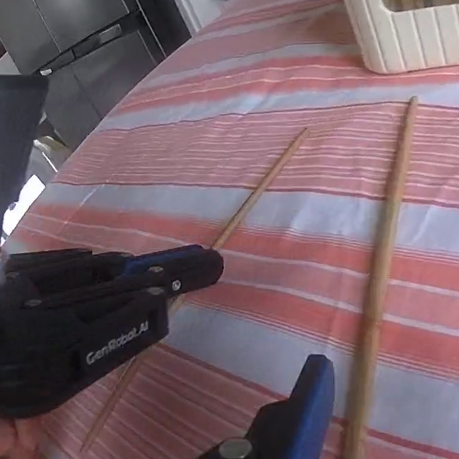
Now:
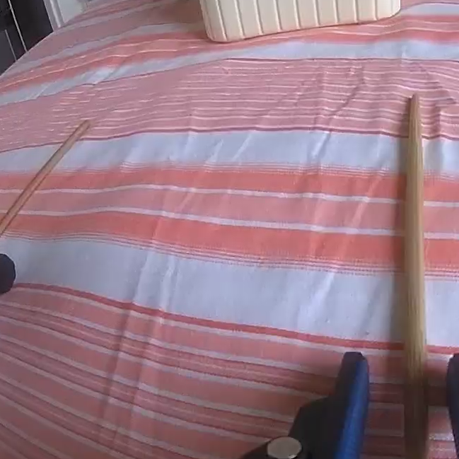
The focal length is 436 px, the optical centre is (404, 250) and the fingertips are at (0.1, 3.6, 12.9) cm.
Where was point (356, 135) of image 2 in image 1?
out of view
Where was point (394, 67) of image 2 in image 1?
out of view
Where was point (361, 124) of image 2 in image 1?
out of view
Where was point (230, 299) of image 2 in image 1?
[413, 413]
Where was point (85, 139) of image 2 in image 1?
[241, 187]
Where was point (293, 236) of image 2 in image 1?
out of view
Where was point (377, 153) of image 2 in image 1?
out of view
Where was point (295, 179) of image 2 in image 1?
out of view
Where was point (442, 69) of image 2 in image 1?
out of view
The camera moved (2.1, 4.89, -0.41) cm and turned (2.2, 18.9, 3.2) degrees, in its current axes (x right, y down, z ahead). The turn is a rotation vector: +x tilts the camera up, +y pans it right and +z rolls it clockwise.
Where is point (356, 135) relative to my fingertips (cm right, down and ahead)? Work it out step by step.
In image 1: out of view, so can't triangulate
Depth ≈ 20.4 cm
Right of the camera ≈ -2.3 cm
Down from the camera ≈ -5.6 cm
Offset = (right, down, depth) − fingertips = (-2.3, -5.6, 20.4) − (0.1, 3.6, 12.9) = (-2.4, -9.2, 7.5) cm
If I closed now, would that point be between the fingertips? no
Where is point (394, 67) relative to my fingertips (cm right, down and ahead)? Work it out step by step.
In image 1: out of view, so can't triangulate
Depth ≈ 24.9 cm
Right of the camera ≈ -0.6 cm
Down from the camera ≈ -11.2 cm
Offset = (right, down, depth) − fingertips = (-0.6, -11.2, 24.9) − (0.1, 3.6, 12.9) = (-0.7, -14.8, 12.0) cm
If I closed now, would that point be between the fingertips? no
